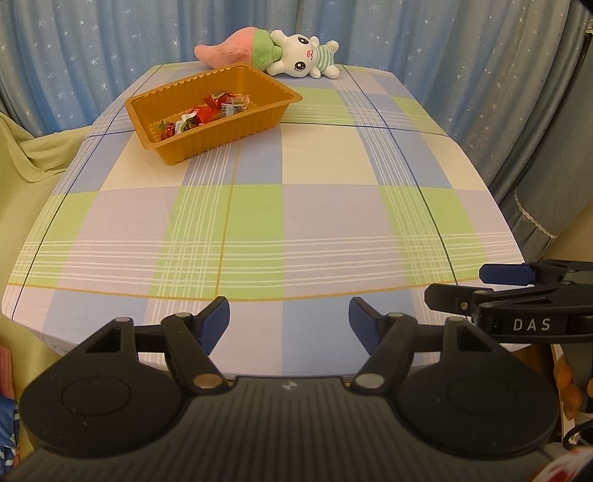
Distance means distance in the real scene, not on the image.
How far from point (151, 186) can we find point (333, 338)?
1.080ft

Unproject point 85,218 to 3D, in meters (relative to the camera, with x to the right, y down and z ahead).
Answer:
(-0.306, -0.025, 0.331)

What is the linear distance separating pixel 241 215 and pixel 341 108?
0.365 meters

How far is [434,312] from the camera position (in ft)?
0.928

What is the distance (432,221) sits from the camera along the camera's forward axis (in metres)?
0.369

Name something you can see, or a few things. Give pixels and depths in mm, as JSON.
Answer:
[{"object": "orange plastic tray", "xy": [174, 148], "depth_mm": 376}, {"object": "plush toy", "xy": [274, 56], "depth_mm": 590}, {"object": "table", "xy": [334, 223], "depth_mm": 356}]

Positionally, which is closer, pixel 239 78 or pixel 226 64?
pixel 239 78

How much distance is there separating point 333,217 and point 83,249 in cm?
34.6

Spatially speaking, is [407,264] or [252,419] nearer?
[252,419]

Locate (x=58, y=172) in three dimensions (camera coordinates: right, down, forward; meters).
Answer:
(-1.018, -0.278, 0.877)

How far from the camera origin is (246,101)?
50.6cm

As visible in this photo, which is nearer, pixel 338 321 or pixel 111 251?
pixel 338 321

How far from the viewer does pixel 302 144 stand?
0.459m

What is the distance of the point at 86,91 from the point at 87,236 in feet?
3.119

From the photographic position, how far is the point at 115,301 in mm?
265

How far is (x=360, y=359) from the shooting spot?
9.89 inches

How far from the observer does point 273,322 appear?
0.890 feet

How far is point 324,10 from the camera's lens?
678mm
